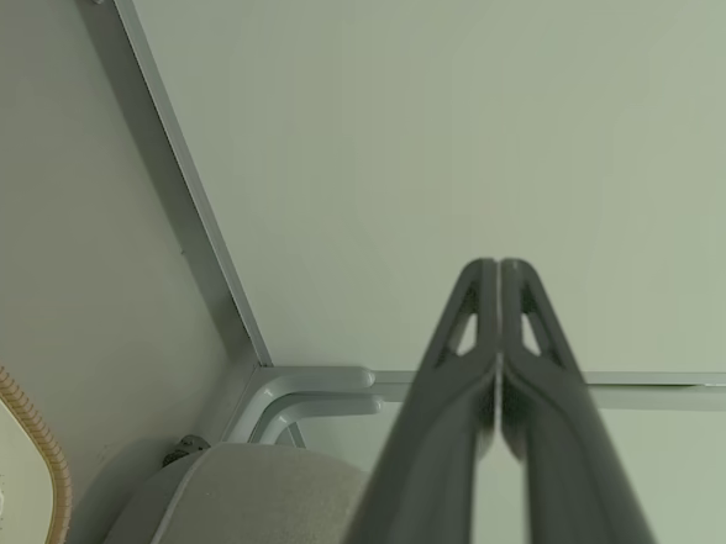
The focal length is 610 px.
camera proximity the surface at (417, 138) vs the surface at (166, 396)	surface at (417, 138)
closest to lens, the surface at (426, 194) or the surface at (524, 70)	surface at (524, 70)
the surface at (126, 426) distance from viewpoint (mm)	781
line length the surface at (166, 396) to the surface at (524, 70) (mm)	612
